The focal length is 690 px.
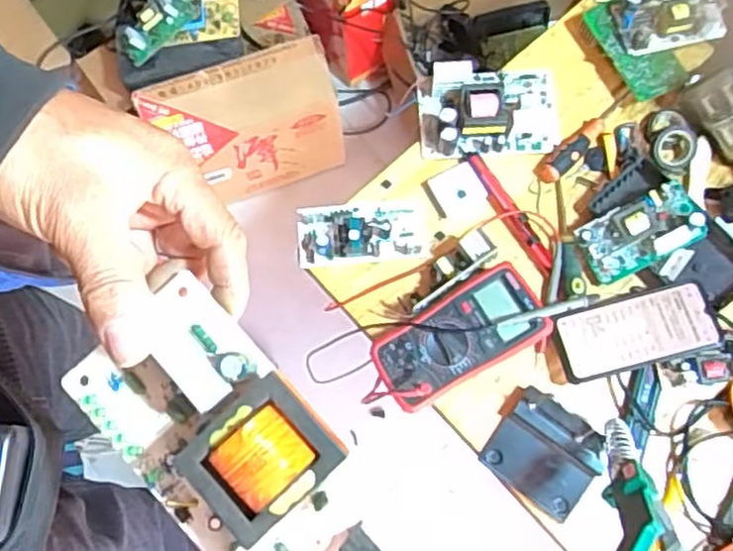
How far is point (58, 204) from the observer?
26.5 cm

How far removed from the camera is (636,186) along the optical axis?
77.2cm

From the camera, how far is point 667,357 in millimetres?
717

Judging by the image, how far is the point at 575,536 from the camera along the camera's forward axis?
72.4 centimetres

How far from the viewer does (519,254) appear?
0.790 meters

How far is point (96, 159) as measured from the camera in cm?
27.5

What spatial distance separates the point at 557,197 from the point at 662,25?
231mm

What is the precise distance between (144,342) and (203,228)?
0.193 feet

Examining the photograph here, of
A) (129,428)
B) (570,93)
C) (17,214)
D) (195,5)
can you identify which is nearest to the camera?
(17,214)

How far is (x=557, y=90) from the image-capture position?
852mm

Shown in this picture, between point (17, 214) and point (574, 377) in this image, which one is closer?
point (17, 214)

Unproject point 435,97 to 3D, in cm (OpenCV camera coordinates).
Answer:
(8.3, -21.4, 83.5)

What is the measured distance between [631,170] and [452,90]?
0.739 ft

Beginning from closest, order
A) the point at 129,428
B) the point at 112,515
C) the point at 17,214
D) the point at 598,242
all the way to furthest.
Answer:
the point at 17,214
the point at 129,428
the point at 112,515
the point at 598,242

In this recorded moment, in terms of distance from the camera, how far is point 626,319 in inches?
28.94

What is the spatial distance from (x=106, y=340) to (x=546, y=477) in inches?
22.31

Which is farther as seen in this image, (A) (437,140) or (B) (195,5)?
(B) (195,5)

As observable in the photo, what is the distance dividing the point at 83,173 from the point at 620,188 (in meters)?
0.651

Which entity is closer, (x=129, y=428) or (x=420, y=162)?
(x=129, y=428)

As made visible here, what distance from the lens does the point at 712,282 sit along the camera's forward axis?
0.757 metres

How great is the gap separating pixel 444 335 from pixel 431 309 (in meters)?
0.031

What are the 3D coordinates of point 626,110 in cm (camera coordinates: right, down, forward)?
(31.2, -19.8, 83.2)

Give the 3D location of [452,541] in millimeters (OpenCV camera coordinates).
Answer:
(149, 463, 1206)
